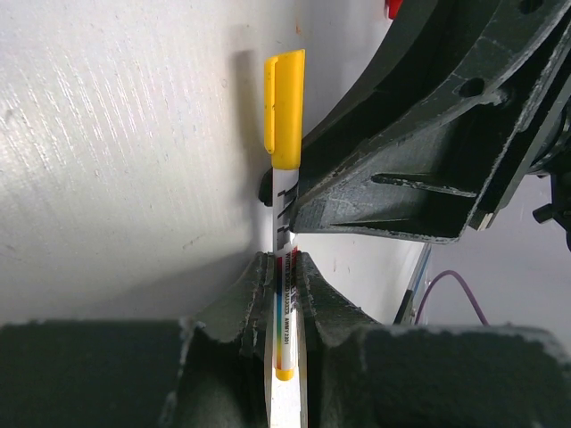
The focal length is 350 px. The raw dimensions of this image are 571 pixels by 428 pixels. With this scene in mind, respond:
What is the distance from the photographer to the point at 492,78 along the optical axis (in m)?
0.12

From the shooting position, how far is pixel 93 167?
8.3cm

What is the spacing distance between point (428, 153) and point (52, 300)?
133 millimetres

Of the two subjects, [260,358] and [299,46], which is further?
[299,46]

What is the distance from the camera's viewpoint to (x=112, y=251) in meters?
0.09

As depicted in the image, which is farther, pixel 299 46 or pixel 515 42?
pixel 299 46

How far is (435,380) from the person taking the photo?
0.100 feet

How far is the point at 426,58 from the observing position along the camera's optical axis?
14.4 cm

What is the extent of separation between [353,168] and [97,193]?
0.268ft

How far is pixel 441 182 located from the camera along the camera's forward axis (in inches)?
5.64

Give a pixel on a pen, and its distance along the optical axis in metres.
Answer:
[283, 302], 0.144 metres

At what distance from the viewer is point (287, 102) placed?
0.393 feet

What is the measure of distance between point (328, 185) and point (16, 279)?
9.2 cm

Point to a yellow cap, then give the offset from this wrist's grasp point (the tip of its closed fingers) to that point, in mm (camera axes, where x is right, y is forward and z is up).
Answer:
(285, 107), offset (0, -29, 56)

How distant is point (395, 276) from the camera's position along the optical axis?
40.3cm

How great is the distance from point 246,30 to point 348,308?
0.10 metres

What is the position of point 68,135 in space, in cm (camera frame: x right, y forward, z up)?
(-4.9, 7.7, 1.8)

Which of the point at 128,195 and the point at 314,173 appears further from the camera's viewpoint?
the point at 314,173

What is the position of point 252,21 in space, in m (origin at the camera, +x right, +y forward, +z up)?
(-0.012, 0.127, 0.072)
